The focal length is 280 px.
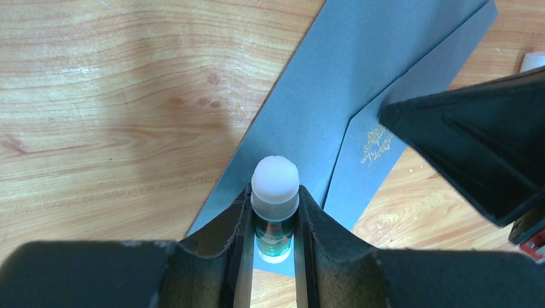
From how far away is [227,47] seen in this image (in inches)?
4.71

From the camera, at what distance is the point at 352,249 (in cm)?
7.1

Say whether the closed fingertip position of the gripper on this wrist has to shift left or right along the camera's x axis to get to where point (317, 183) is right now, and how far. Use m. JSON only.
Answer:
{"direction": "right", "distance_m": 0.026}

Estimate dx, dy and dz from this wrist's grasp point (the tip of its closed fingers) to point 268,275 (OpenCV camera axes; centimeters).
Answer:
(-0.5, 6.2, 3.6)

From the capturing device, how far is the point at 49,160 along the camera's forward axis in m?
0.108

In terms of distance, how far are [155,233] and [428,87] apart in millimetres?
184

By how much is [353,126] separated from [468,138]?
0.188 feet

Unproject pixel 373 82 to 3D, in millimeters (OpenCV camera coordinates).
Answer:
(55, -42, 158)

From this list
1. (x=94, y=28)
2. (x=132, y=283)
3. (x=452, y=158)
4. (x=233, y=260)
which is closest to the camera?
(x=132, y=283)

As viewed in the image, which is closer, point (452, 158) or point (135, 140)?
point (135, 140)

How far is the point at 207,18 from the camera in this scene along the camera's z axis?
112 mm

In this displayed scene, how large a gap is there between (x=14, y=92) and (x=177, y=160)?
0.061m

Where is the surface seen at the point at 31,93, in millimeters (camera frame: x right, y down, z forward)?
(-88, -23, 98)

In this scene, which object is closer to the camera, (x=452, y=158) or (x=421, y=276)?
(x=421, y=276)

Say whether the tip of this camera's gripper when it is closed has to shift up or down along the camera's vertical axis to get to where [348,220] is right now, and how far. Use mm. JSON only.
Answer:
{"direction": "down", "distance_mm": 28}

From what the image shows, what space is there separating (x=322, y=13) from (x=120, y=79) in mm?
94

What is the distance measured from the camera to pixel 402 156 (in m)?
0.197

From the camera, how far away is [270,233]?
118 millimetres

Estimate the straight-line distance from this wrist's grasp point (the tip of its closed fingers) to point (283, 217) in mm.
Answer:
43

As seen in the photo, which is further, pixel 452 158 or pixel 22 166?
pixel 452 158

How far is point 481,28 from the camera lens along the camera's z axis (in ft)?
0.589

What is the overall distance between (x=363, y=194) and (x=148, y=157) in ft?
0.451

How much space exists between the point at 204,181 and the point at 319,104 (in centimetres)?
7.2

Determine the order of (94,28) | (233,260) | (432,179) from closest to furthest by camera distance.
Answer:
(233,260), (94,28), (432,179)

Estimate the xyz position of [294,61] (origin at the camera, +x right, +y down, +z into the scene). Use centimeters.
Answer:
(0.8, -4.6, 13.4)

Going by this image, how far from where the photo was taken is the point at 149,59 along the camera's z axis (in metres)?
0.109

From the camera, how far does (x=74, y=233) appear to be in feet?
0.404
